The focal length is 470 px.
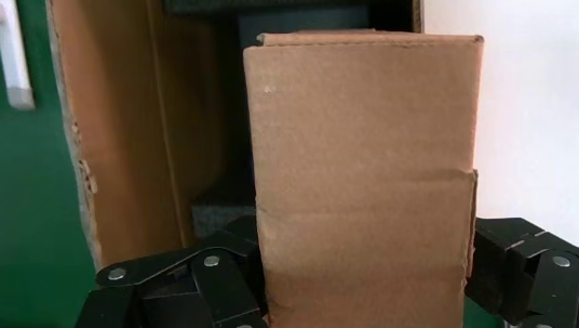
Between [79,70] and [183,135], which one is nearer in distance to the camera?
[79,70]

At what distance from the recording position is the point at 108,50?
46.6 cm

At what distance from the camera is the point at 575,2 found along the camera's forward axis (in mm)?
452

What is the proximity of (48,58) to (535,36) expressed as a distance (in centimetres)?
122.6

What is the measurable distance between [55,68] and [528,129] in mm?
468

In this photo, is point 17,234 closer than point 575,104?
No

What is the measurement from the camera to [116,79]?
18.78 inches

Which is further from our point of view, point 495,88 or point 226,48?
point 226,48

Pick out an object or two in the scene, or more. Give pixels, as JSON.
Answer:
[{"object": "small box", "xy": [362, 187]}]

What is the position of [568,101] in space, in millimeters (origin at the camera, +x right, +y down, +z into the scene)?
(302, -68, 481)

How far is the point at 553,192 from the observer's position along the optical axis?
0.513m

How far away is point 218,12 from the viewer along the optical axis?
1.801 feet

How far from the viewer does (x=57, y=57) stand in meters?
0.407

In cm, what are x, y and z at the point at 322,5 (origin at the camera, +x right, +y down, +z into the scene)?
(3.8, -17.5, 52.9)

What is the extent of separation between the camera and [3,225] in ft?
4.936

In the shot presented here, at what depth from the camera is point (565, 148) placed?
496 mm

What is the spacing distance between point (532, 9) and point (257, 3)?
0.932 ft

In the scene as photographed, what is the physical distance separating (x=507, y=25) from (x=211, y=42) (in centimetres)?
37.9
